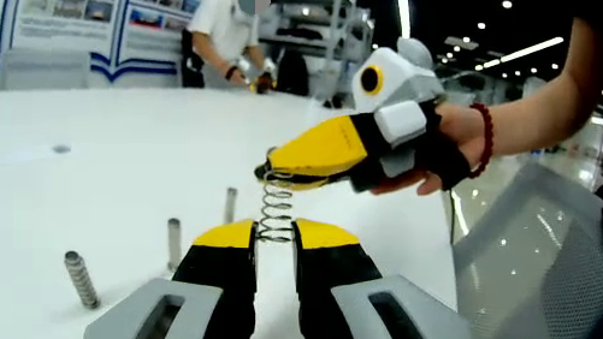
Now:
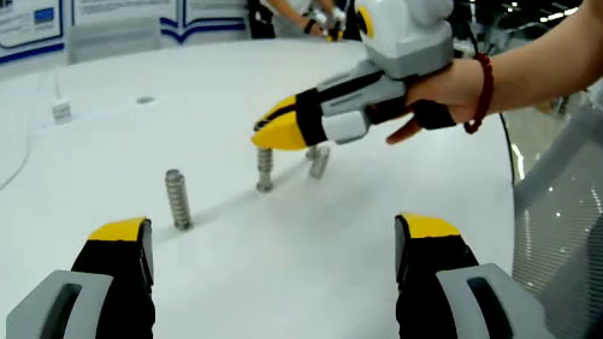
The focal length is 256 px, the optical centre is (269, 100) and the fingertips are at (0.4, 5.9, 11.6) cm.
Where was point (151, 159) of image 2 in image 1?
[58, 222]
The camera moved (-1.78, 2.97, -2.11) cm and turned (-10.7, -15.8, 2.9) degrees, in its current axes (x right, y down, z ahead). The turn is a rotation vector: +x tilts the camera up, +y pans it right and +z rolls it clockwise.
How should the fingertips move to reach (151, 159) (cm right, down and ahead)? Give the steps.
Same point in image 1: (58, 222)
Lens distortion: too large to triangulate
Estimated depth ≈ 28.4 cm
Right of the camera ≈ -14.5 cm
Down from the camera ≈ 7.3 cm
From the fingertips = (right, down, depth) - fingertips = (-14.5, 7.3, 28.4) - (0.4, 5.9, 11.6) = (-14.9, 1.4, 16.8) cm
If I closed now, would that point be between the fingertips? no
